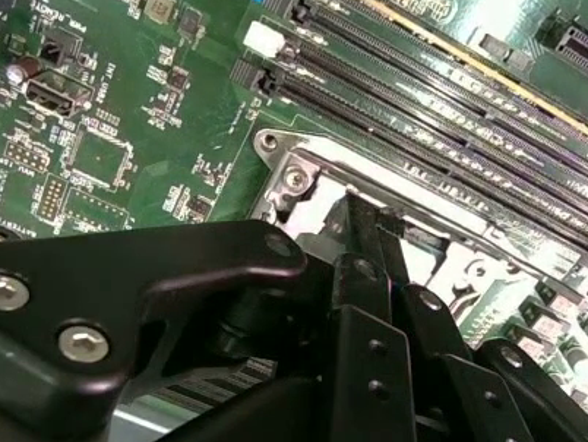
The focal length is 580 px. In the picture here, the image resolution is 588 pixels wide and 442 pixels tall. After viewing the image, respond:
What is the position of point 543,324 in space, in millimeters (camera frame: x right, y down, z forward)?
(89, 37, 199)

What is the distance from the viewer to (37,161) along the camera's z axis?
0.189m

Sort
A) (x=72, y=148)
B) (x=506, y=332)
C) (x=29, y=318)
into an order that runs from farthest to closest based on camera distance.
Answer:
(x=506, y=332)
(x=72, y=148)
(x=29, y=318)

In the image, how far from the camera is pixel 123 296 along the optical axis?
82 millimetres

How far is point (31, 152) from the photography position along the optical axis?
7.41 inches

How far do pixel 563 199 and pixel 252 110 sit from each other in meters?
0.104

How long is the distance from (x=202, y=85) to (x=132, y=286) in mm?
106

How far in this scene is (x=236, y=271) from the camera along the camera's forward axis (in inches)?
3.93

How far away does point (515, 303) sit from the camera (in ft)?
0.669

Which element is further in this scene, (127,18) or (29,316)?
(127,18)

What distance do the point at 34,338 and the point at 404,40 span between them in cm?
13.3

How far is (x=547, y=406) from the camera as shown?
103 mm

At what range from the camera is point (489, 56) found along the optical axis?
171 millimetres

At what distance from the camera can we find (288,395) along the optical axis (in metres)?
0.083

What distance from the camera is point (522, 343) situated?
202 millimetres

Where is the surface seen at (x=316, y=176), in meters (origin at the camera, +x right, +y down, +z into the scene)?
(0.007, -0.014, 0.181)

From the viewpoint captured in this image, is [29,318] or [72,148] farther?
[72,148]

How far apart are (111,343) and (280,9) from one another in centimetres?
10.5

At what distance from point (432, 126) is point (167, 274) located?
0.113 meters

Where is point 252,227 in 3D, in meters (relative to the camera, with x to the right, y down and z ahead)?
(-0.008, 0.001, 0.114)

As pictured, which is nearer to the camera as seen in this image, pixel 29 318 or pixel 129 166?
pixel 29 318

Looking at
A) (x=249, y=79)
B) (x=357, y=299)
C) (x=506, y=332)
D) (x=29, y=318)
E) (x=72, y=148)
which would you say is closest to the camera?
(x=29, y=318)

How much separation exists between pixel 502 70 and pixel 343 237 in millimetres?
75
